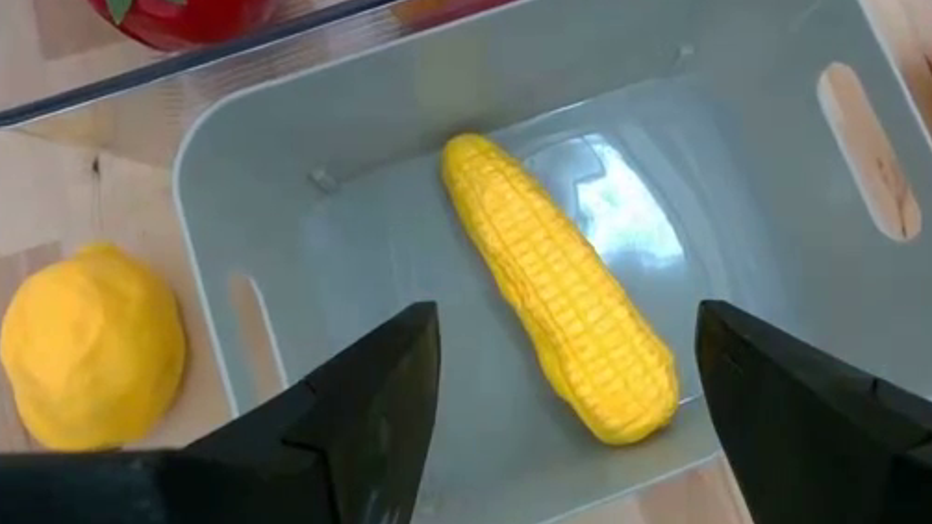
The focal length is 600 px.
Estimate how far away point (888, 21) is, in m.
0.254
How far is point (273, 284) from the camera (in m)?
0.189
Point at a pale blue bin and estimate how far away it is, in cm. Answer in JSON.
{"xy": [729, 132], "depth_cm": 23.7}
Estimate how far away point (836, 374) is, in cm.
7.5
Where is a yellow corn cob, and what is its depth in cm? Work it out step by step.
Position in the image: (553, 289)
Opposite edges: (444, 146), (658, 430)
Apparent span = sqrt((658 - 444)^2 + (430 - 146)^2) = 356 px
Actual span ≈ 12.1 cm
Distance = focal length * actual span / apparent span = 600 * 12.1 / 356 = 20.4 cm
